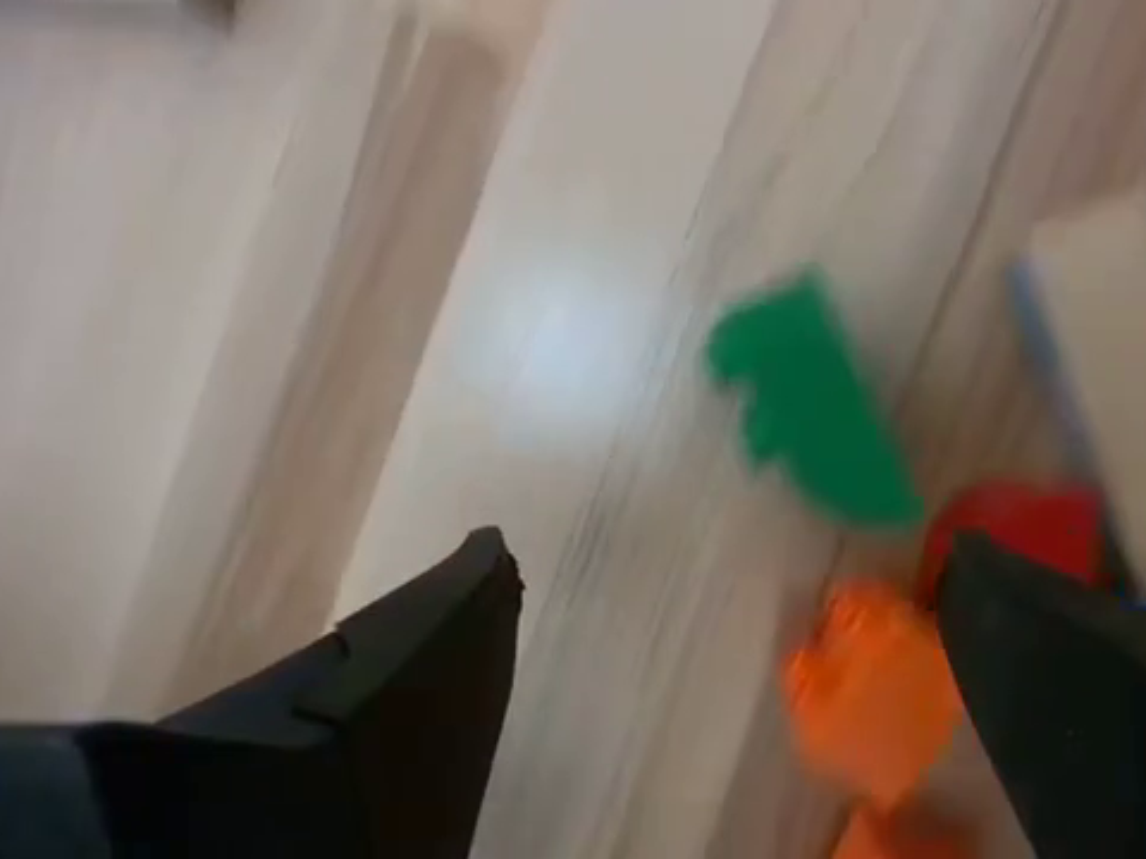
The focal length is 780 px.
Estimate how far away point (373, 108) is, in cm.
16.3
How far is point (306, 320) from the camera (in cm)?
16.6
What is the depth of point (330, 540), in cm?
16.9
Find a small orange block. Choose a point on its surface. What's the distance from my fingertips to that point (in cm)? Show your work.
Where the fingertips would meet: at (725, 570), depth ≈ 11.0 cm
Small orange block: at (872, 695), depth ≈ 13.4 cm
Ahead = object depth − fingertip depth = 13.4 − 11.0 = 2.4 cm
Right of the fingertips ≈ 2.8 cm
Down from the fingertips ≈ 2.6 cm
Straight-line distance = √(ahead² + right² + down²) = √(2.4² + 2.8² + 2.6²) = 4.5 cm
